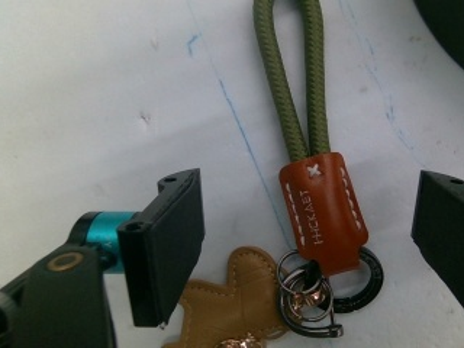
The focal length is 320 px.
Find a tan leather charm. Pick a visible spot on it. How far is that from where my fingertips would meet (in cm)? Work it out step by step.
Where the fingertips would meet: at (305, 194), depth: about 11.4 cm
Tan leather charm: at (331, 231), depth: about 10.3 cm
Forward = object depth - fingertip depth = 10.3 - 11.4 = -1.1 cm
Right of the fingertips: about 0.8 cm
Down from the fingertips: about 1.1 cm
Total distance = sqrt(forward^2 + right^2 + down^2) = sqrt((-1.1)^2 + 0.8^2 + 1.1^2) = 1.7 cm
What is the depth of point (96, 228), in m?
0.075
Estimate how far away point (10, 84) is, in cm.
12.3
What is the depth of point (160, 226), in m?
0.070
